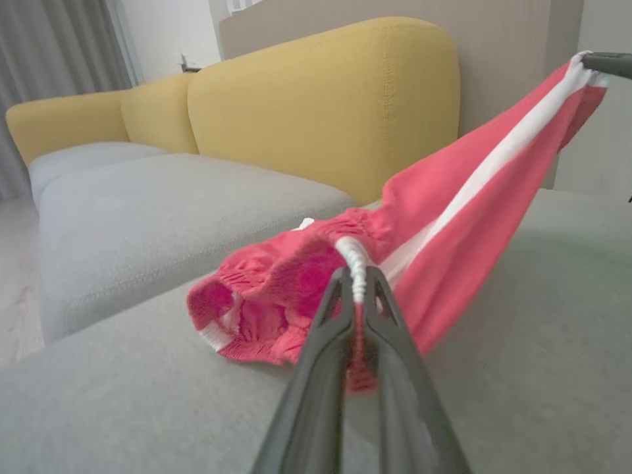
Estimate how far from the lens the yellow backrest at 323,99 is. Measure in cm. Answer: Its depth is about 78.3 cm.
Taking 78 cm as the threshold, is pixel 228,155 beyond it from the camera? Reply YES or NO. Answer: YES
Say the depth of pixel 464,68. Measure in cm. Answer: Pixel 464,68 sits about 79.7 cm away.
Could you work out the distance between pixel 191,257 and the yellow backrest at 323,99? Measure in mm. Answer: About 493 mm.
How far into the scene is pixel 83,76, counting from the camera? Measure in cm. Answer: 293.4 cm, roughly.
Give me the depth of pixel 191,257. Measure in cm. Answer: Looks like 52.0 cm.
